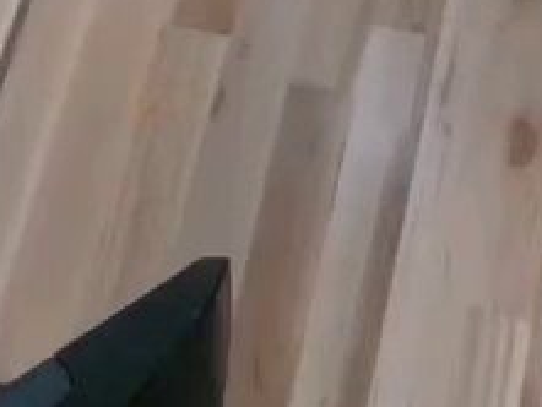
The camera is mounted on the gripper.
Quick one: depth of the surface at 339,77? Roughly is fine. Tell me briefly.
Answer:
I'd say 0.50 m.
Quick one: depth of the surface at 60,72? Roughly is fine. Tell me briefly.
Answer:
I'd say 0.51 m.
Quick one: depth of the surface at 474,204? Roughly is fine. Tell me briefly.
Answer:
I'd say 0.49 m.
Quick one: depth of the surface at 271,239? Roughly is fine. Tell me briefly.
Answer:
I'd say 0.49 m.
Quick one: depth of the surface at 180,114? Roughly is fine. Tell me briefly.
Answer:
I'd say 0.50 m.
